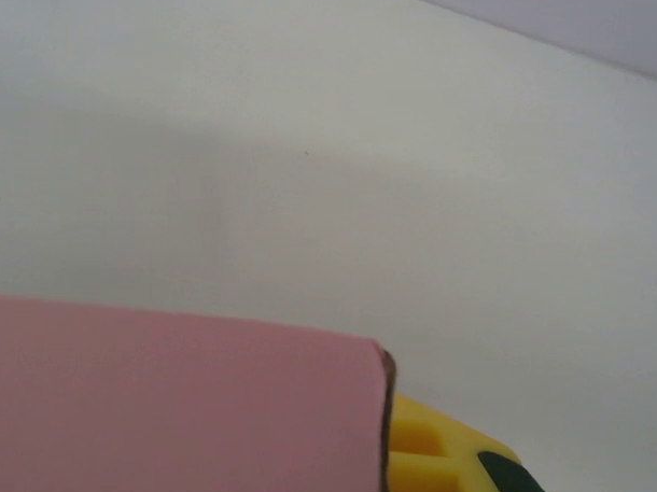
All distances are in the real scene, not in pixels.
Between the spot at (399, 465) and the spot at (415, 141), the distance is 12.0 inches.
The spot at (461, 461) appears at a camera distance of 2.4 inches.
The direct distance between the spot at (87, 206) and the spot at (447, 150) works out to 10.4 inches.
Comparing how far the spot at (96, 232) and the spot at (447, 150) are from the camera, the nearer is the spot at (96, 232).
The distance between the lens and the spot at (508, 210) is 12.9 inches.
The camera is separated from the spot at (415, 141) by 13.2 inches.
